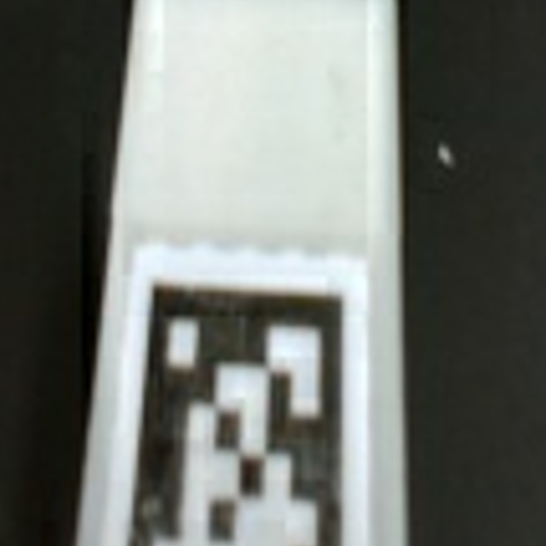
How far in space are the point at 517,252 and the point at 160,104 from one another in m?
0.06

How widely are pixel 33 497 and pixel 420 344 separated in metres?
0.05

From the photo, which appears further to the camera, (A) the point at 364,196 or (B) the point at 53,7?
(B) the point at 53,7

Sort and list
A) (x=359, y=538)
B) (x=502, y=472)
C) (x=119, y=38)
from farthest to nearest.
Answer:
(x=119, y=38)
(x=502, y=472)
(x=359, y=538)

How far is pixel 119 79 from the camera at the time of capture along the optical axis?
0.406 feet

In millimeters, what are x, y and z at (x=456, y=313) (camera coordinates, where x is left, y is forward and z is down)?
(-25, 112, 3)

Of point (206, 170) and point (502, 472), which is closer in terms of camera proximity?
point (206, 170)

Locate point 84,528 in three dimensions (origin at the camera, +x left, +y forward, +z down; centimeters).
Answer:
(1.7, 7.5, 1.3)

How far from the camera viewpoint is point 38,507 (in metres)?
0.11

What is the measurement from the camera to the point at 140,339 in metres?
0.08

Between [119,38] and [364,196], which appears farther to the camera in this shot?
[119,38]

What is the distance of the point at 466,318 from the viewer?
0.11 m

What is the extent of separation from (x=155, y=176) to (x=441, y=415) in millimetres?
45

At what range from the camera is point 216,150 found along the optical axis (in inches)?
3.36

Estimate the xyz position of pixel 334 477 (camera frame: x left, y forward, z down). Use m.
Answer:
(-0.006, 0.075, 0.010)

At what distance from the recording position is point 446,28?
12.4 centimetres

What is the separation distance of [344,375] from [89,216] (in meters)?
0.05

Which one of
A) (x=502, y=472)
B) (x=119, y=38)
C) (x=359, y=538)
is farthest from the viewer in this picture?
(x=119, y=38)

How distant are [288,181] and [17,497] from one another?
1.84 inches

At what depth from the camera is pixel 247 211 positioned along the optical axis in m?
0.08

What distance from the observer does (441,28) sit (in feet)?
0.41

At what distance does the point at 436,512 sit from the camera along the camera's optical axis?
0.343ft
